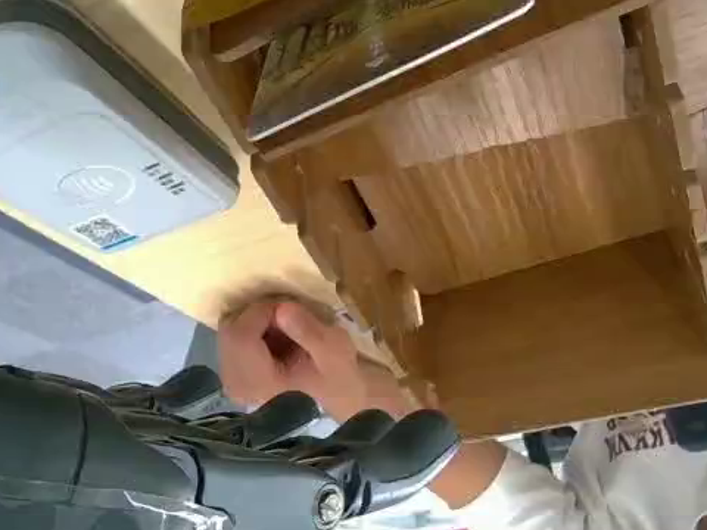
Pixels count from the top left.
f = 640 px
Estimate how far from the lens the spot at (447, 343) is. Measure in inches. About 10.1 inches
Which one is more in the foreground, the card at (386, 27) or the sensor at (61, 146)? The card
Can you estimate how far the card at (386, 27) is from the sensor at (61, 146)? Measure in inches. About 6.3 inches
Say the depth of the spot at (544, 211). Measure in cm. About 23.6 centimeters
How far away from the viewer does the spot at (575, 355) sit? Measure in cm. About 23.5 centimeters
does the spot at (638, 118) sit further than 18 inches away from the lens Nope
